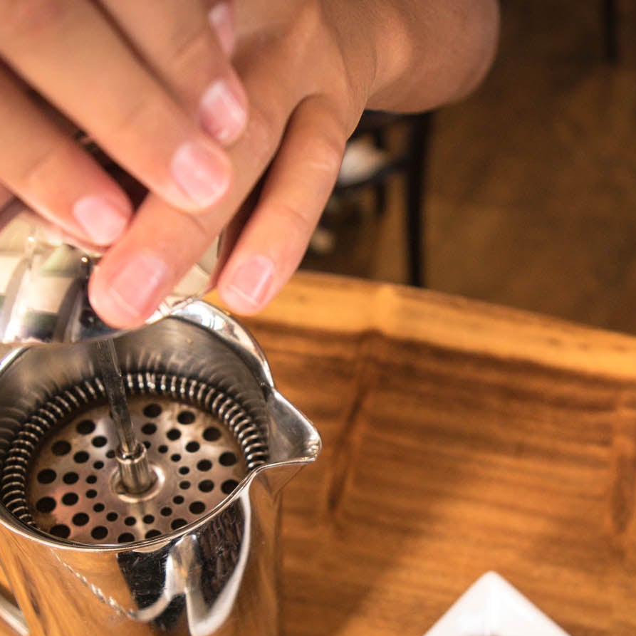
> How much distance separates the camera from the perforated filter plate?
Its depth is about 573 mm.
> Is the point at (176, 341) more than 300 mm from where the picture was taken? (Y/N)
Y
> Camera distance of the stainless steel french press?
About 570 mm from the camera.
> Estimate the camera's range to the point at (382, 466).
Close to 744 mm.
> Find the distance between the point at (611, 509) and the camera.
Depth: 731 mm.
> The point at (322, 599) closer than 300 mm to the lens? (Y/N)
N
